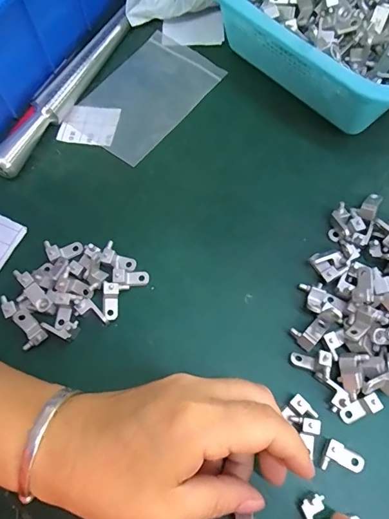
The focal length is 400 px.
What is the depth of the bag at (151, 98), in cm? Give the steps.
Edges: (72, 143), (174, 41)
True size: about 12.1 cm
Apparent size = sqrt((174 - 72)^2 + (143 - 41)^2) = 144 px
Depth = focal length * true size / apparent size = 400 * 12.1 / 144 = 33.6 cm
